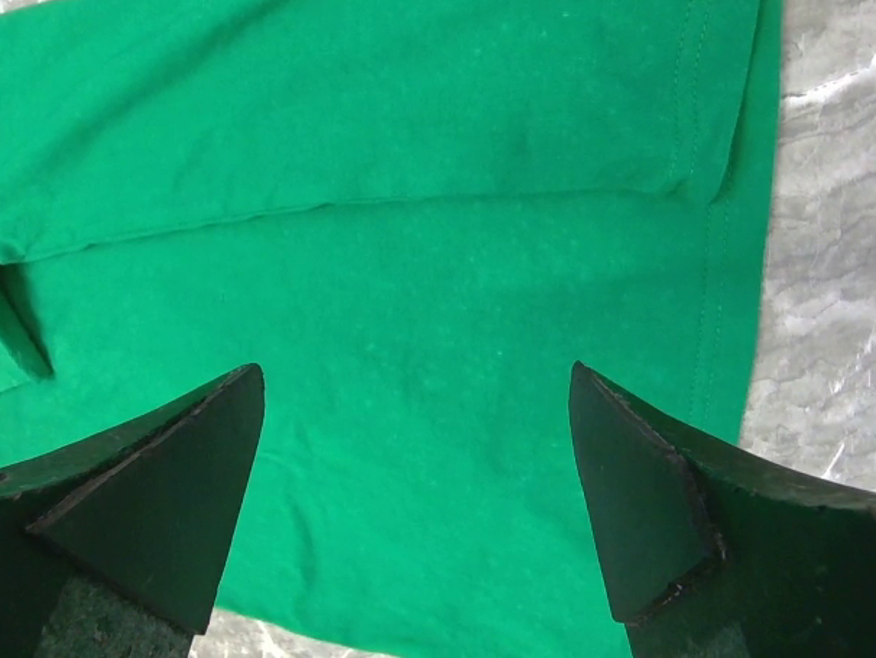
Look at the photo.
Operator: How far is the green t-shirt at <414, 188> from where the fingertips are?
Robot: 10.7 centimetres
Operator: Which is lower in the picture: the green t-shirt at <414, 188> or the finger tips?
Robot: the finger tips
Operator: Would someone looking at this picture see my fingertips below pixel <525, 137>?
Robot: yes
